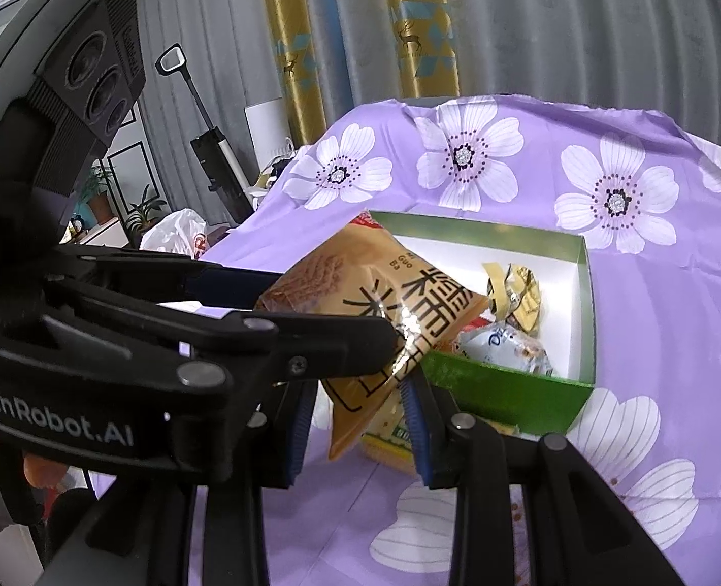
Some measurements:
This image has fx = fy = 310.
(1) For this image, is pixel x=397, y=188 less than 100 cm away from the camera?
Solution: yes
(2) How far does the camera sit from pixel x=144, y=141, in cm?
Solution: roughly 175.5 cm
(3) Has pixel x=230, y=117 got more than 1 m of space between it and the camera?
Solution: yes
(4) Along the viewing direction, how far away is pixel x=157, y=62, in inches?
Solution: roughly 32.0 in
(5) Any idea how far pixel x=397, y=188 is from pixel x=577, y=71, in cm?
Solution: roughly 68.0 cm
